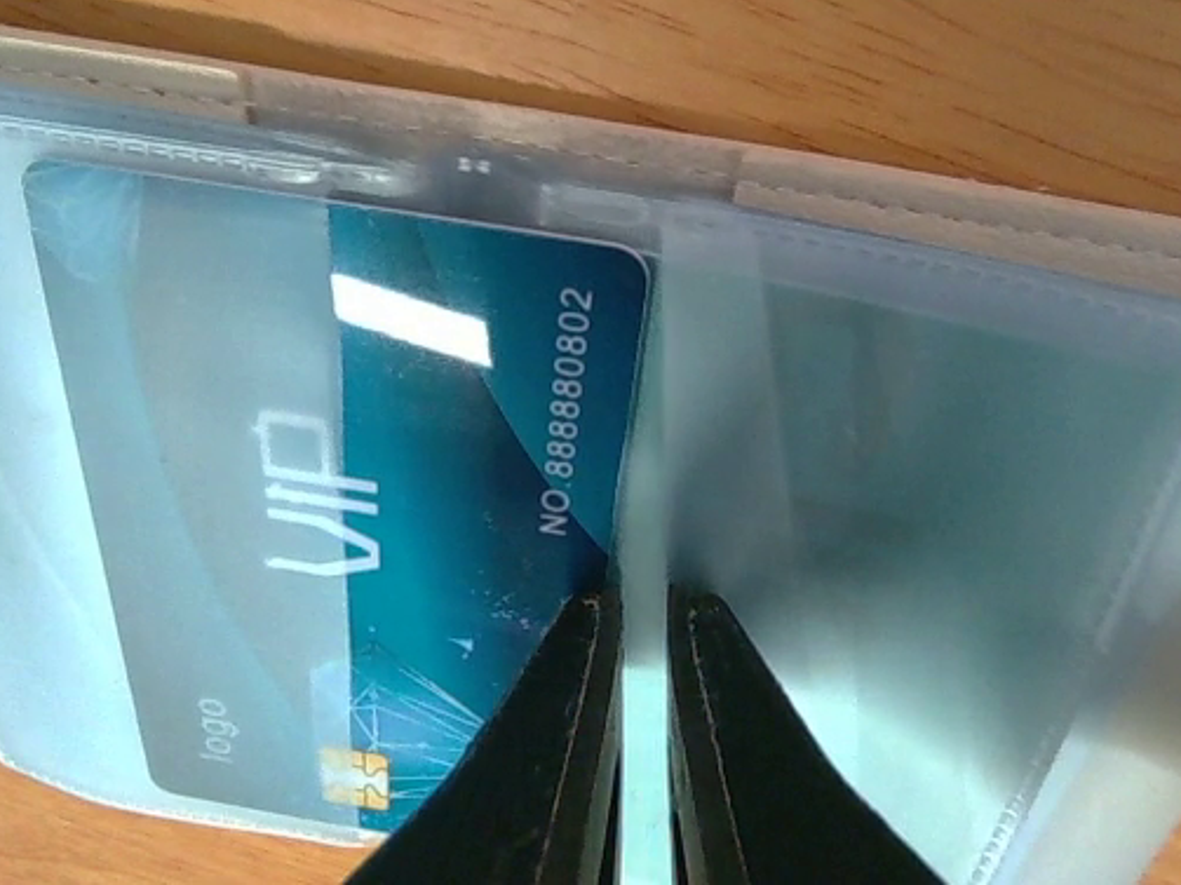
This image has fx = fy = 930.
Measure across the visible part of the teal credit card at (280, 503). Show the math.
Real size ~ 5.6 cm
Endpoints: (85, 475), (608, 551)
Size in the image = sqrt((608 - 85)**2 + (551 - 475)**2) = 528 px
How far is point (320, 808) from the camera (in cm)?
11.6
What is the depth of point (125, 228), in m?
0.083
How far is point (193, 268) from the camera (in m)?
0.083
